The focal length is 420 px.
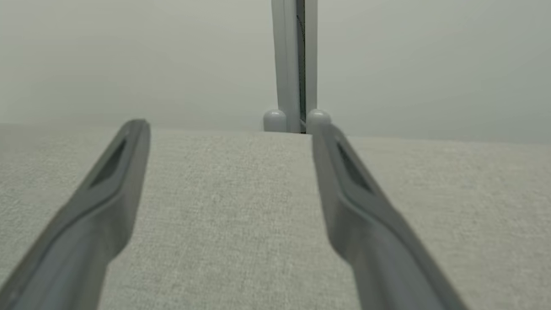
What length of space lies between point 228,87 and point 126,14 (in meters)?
0.20

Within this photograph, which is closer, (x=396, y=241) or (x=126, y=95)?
(x=396, y=241)

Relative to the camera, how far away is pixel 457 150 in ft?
1.17

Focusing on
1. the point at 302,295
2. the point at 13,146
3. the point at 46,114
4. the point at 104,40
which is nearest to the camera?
the point at 302,295

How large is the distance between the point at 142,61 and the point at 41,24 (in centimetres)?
19.3

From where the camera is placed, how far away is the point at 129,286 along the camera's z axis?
0.23 meters

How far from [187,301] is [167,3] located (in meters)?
0.50

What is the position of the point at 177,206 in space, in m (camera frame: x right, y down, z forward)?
(-0.069, 0.036, 0.287)

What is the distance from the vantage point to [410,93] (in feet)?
2.01

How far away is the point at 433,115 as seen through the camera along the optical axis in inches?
24.68

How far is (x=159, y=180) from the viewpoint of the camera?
31.7 centimetres

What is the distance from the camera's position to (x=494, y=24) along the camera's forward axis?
1.772 feet

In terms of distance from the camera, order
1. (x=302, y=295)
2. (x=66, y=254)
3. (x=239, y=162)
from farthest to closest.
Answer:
1. (x=239, y=162)
2. (x=302, y=295)
3. (x=66, y=254)

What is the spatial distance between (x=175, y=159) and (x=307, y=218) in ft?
0.44

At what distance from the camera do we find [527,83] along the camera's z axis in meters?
0.57

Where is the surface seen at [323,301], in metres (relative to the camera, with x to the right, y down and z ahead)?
(0.024, 0.075, 0.221)

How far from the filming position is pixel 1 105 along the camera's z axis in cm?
76.5

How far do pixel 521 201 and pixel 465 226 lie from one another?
0.167ft

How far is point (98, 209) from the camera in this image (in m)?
0.08

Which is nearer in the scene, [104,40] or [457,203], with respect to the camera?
[457,203]

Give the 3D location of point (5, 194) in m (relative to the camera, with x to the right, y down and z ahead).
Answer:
(-0.214, 0.032, 0.308)

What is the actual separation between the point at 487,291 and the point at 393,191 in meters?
0.09

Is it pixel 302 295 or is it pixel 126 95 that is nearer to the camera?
pixel 302 295
